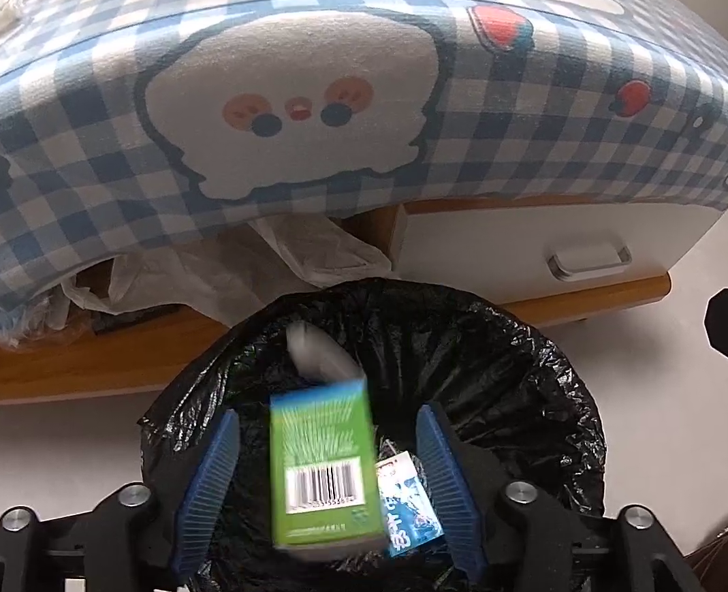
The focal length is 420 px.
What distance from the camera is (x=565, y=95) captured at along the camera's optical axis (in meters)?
0.145

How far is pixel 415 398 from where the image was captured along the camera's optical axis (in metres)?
0.418

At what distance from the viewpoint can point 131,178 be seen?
0.138 metres

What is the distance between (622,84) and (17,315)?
0.486 metres

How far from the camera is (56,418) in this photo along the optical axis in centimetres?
44.7

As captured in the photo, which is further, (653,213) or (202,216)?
(653,213)

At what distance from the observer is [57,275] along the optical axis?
0.547 feet

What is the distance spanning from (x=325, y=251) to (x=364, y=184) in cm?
13.4

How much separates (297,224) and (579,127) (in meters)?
0.203

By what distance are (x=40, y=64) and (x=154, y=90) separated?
0.048 metres

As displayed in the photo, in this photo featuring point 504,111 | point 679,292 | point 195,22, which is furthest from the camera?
point 679,292

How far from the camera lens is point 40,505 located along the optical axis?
1.266 ft

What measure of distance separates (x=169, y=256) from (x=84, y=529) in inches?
10.46

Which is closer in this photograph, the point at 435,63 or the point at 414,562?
the point at 435,63

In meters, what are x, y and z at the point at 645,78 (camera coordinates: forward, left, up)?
(0.139, -0.130, 0.099)

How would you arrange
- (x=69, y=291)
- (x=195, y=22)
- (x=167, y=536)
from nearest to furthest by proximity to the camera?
(x=167, y=536), (x=195, y=22), (x=69, y=291)

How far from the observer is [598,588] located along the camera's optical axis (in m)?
0.056

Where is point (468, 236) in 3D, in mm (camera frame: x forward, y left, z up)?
(292, -75, 43)

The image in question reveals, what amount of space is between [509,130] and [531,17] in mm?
50

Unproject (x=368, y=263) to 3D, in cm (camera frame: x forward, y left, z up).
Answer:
(30.1, -0.4, 2.3)

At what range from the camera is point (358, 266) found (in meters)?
0.301

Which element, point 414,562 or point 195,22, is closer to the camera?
point 195,22

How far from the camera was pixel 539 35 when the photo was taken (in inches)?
4.87
